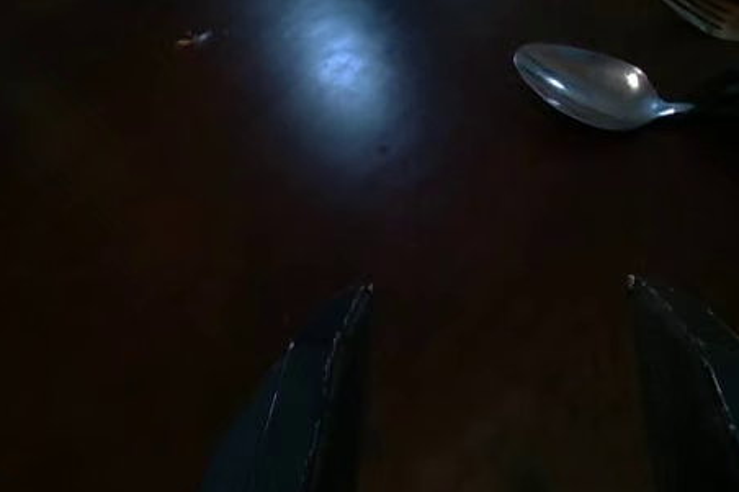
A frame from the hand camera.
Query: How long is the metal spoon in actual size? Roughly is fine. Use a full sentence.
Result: The true length of the metal spoon, not its pixel size, is 7 centimeters.
